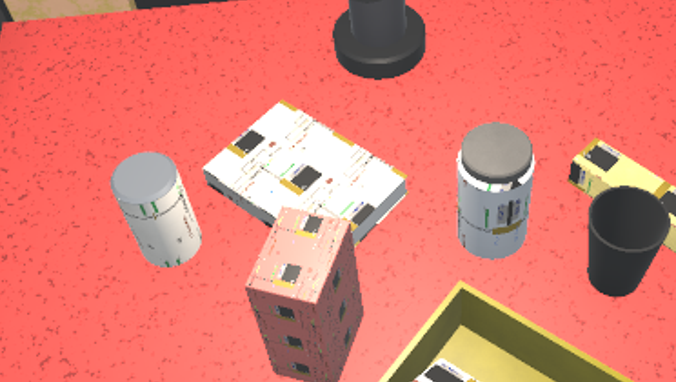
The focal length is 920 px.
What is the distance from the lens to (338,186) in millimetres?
1016

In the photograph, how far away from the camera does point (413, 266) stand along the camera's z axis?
98.0 cm

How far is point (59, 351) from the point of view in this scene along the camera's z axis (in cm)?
96.1

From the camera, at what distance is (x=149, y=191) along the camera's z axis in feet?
3.015

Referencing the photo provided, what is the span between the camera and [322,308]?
2.605 ft

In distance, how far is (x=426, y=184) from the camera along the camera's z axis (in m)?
1.045

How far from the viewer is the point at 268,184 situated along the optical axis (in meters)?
1.028

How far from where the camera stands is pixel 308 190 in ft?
3.338

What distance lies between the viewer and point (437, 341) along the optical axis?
0.887 meters
